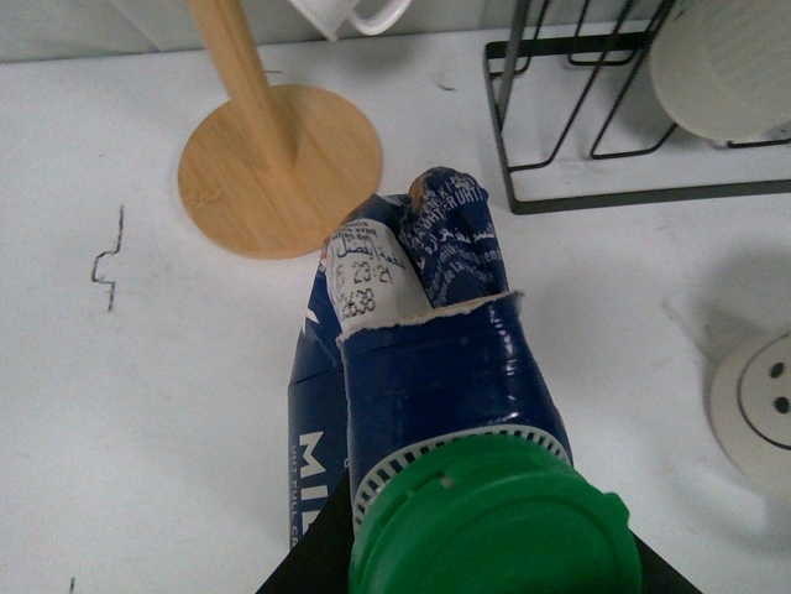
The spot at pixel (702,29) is 11.1 centimeters above the table.
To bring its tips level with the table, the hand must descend 16.4 centimeters.
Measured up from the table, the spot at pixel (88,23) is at 3.7 centimeters.
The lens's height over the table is 26.7 centimeters.
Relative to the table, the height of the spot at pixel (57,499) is 0.0 centimeters.
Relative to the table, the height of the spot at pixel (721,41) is 11.5 centimeters.
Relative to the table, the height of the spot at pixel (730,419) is 2.2 centimeters.
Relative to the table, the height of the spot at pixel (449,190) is 20.2 centimeters.
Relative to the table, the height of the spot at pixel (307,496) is 13.1 centimeters.
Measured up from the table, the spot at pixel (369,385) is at 20.7 centimeters.
